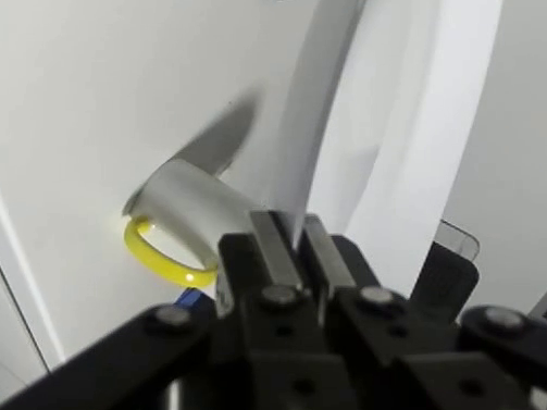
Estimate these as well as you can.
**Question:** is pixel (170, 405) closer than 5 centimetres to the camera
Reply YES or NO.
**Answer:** NO

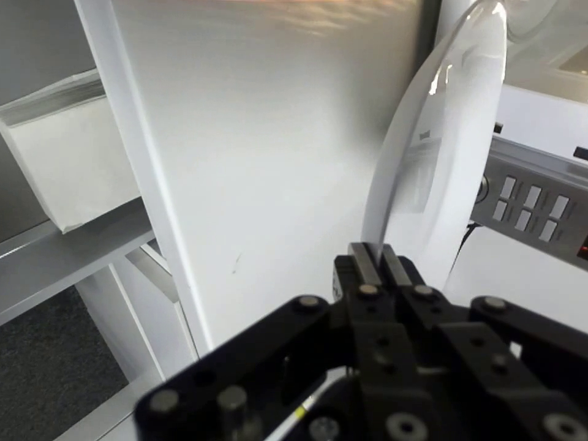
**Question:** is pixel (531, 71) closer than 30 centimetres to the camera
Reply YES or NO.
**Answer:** NO

